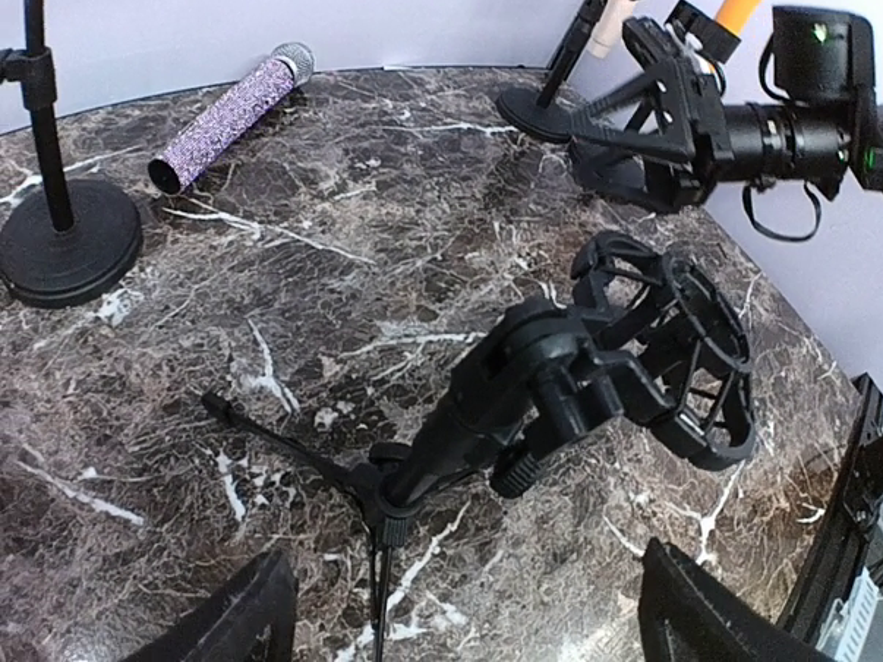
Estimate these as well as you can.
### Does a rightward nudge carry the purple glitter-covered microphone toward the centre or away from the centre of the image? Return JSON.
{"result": "toward the centre"}

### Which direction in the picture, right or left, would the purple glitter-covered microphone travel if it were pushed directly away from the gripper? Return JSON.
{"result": "left"}

